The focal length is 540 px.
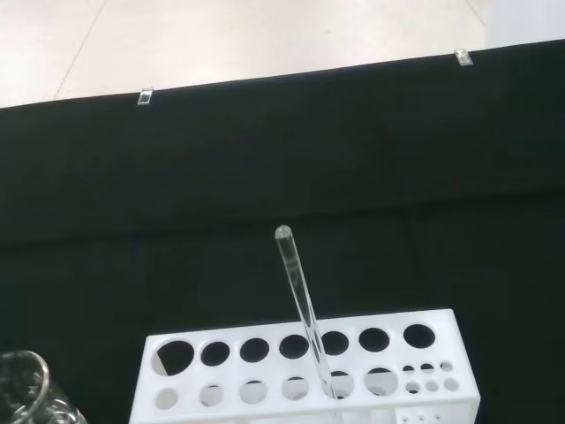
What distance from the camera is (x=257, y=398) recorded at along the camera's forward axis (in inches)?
14.32

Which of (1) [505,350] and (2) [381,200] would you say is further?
(2) [381,200]

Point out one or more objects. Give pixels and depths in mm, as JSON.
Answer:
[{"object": "rod", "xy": [303, 306], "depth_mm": 281}]

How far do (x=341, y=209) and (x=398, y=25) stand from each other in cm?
224.2

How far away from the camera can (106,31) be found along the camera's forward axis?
2889mm

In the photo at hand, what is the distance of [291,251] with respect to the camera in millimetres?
251

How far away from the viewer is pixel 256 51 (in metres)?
2.560

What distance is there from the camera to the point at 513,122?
27.30 inches

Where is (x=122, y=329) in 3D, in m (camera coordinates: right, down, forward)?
(-0.156, 0.113, 0.520)

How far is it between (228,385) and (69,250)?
0.327 m

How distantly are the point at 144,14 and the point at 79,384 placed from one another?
287.9 cm

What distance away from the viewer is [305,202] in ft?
2.051

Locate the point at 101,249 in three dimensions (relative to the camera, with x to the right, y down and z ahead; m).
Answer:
(-0.205, 0.042, 0.607)

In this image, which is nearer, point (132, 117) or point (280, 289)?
point (280, 289)

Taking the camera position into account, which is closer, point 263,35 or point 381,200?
point 381,200

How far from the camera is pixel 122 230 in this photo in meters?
0.627

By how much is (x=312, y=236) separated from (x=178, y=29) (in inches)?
98.56

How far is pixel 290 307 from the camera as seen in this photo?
51.5 centimetres
